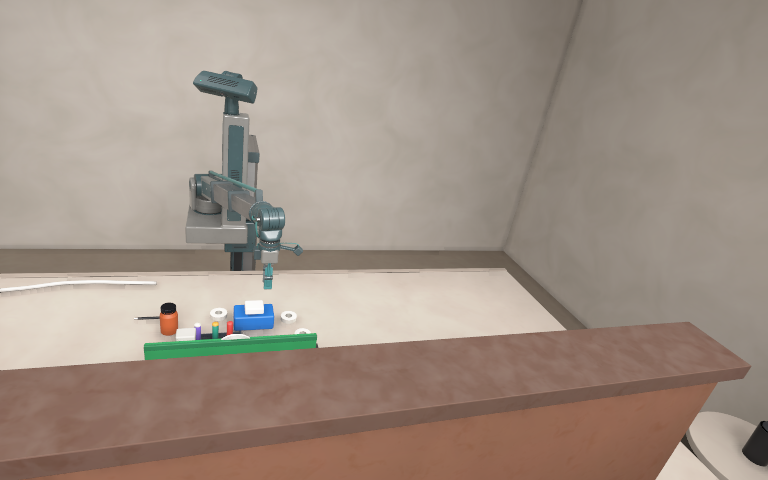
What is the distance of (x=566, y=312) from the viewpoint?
373.9cm

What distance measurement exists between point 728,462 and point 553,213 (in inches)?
100.17

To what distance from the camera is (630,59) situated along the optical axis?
10.564 feet

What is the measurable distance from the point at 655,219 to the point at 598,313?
85.2cm

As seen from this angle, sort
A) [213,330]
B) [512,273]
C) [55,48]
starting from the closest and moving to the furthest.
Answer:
[213,330] → [55,48] → [512,273]

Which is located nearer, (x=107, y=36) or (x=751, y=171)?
(x=751, y=171)

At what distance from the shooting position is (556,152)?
12.869 feet

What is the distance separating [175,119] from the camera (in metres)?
3.16

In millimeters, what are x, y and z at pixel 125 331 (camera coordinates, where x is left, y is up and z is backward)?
(935, -331, -1624)

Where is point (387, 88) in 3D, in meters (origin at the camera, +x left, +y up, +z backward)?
(-0.027, 1.185, -3.510)

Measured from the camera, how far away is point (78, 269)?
3145mm

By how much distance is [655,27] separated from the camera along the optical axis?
3036mm

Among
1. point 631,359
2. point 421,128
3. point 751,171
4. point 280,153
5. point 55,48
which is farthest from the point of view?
point 421,128

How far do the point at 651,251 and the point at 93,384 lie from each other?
3.27 metres

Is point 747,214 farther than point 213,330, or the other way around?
point 747,214

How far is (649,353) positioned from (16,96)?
3.63 meters

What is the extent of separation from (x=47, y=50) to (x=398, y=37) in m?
2.29

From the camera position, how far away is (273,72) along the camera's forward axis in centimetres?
321.2

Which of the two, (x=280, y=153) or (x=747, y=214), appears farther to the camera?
(x=280, y=153)

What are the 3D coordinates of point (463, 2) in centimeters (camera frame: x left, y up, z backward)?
(-59.9, 178.9, -338.2)

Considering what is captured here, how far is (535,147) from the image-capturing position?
4178mm

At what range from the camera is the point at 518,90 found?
385.6 cm

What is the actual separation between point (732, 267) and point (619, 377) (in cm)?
223.0
